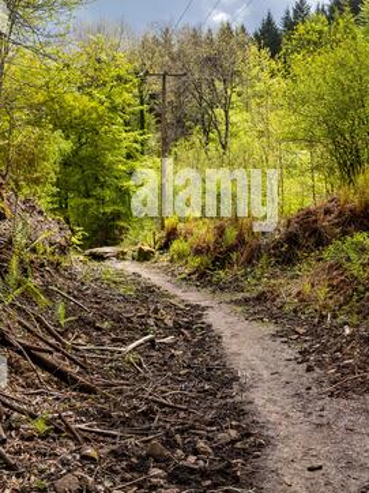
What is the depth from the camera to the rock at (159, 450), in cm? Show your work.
Edge pixels: (149, 443), (165, 459)
True span across the view ≈ 12.5 cm
Span in the image = √((165 − 149)² + (459 − 443)²) = 23 px
Focal length ≈ 550 px
Depth = focal length × true span / span in the image = 550 × 12.5 / 23 = 298.9 cm
